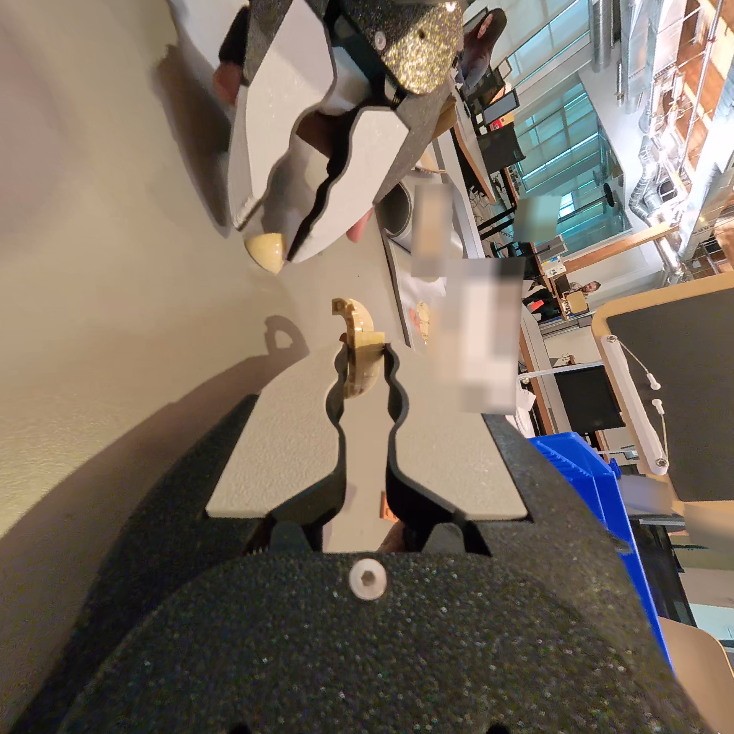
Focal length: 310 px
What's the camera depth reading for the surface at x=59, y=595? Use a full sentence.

The surface at x=59, y=595 is at a depth of 8.4 cm.

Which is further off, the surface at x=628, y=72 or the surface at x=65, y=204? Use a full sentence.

Between the surface at x=628, y=72 and the surface at x=65, y=204, the one lying at greater depth is the surface at x=628, y=72.

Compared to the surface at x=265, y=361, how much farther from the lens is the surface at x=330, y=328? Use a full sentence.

Seen from the camera, the surface at x=330, y=328 lies further off than the surface at x=265, y=361 by about 4.9 cm.

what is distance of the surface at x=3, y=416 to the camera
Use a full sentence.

The z-distance from the camera to the surface at x=3, y=416 is 8.5 cm.

